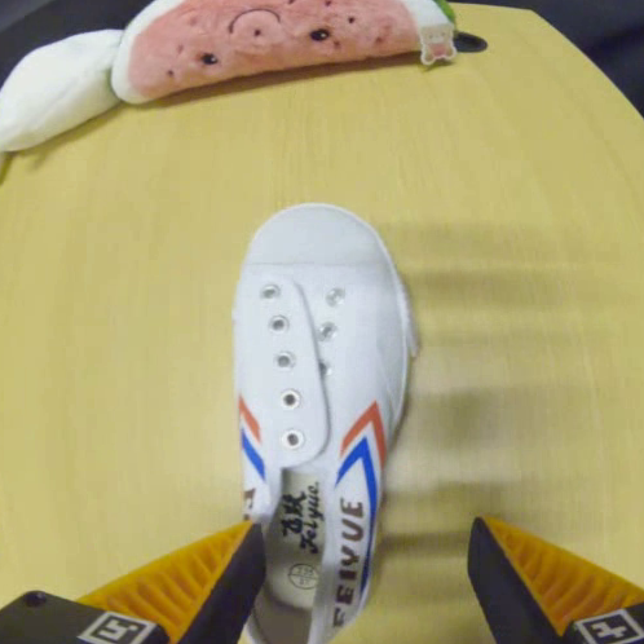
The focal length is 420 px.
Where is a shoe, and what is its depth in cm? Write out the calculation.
Position in the image: (323, 320)
Edge pixels: (240, 437), (394, 431)
Span in the image = sqrt((394 - 240)^2 + (437 - 431)^2) = 154 px
Real span: about 6.4 cm
Depth = focal length * real span / span in the image = 420 * 6.4 / 154 = 17.5 cm
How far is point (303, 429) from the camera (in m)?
0.16
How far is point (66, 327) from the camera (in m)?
0.24
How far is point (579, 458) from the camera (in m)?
0.19
